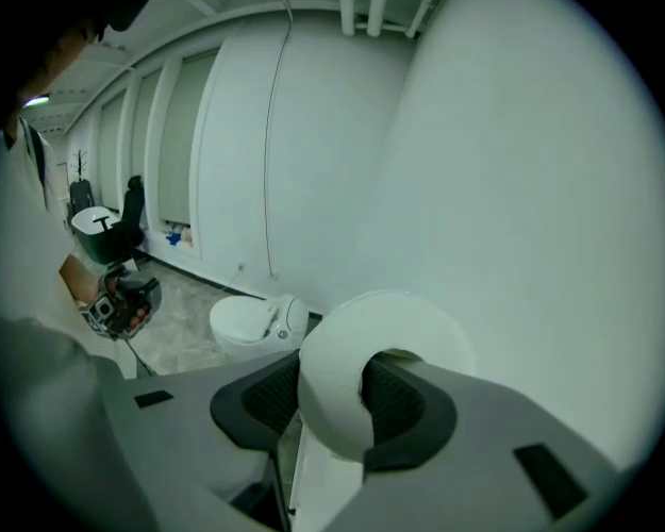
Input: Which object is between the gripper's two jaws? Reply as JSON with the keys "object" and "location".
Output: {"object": "toilet paper roll", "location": "between the gripper's two jaws"}
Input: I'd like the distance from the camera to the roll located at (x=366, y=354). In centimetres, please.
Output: Around 8.0 cm.
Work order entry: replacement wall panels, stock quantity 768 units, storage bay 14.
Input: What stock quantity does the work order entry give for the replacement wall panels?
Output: The stock quantity given is 768 units.
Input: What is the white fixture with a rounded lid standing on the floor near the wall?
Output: It is a toilet.
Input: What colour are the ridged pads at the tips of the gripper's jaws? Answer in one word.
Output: Black
